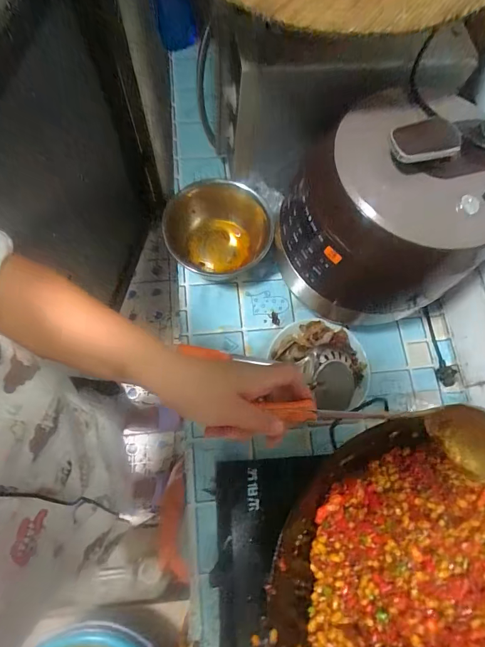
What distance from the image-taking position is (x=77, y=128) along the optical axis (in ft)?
1.759

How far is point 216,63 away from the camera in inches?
24.28

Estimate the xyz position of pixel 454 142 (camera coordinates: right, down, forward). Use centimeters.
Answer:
(24.9, -21.2, 42.5)

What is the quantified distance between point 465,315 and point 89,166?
27.53 inches

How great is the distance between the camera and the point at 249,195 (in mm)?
669

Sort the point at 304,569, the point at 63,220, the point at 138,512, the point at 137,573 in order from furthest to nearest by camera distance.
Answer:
the point at 138,512, the point at 137,573, the point at 63,220, the point at 304,569

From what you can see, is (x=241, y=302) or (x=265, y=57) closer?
(x=265, y=57)

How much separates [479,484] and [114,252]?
0.694m

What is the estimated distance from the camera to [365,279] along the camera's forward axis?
50.3 cm

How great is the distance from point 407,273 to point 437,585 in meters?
0.356

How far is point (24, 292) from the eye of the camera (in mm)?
317

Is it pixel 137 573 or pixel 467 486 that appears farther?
pixel 137 573

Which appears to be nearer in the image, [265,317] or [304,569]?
[304,569]

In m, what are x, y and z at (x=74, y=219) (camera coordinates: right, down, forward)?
(-0.314, -0.196, 0.678)

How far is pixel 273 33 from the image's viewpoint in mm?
407

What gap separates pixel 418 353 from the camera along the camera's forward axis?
0.683 meters

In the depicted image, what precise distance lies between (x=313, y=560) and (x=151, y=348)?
1.057 feet

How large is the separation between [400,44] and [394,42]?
1.8 centimetres

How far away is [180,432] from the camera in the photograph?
1.305m

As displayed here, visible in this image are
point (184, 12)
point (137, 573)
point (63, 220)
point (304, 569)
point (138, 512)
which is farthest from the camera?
point (138, 512)

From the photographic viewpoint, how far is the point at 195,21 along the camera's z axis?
23.20 inches

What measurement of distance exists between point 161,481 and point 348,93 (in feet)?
3.976

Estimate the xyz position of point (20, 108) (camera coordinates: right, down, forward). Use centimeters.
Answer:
(-32.8, -31.9, 53.6)
